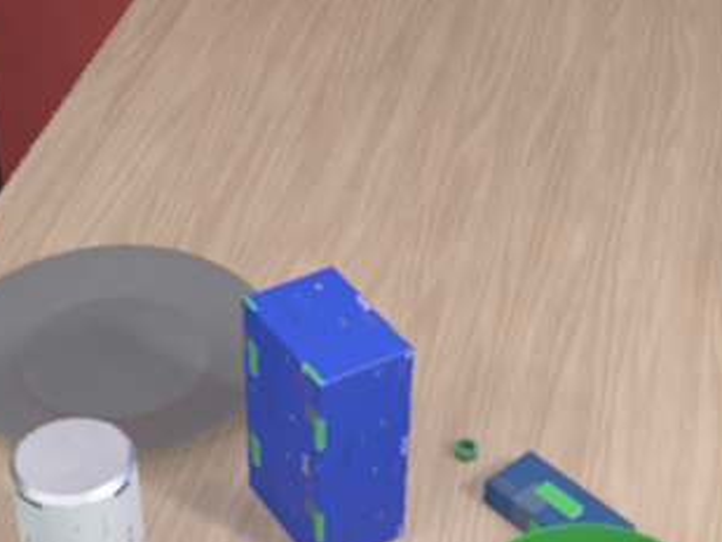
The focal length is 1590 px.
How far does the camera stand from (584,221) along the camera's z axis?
1.35 m

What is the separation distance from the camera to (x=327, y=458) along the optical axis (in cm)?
96.9

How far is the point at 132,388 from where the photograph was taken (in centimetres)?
116.4

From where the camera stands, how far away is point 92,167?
1390 millimetres

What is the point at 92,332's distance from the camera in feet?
3.98
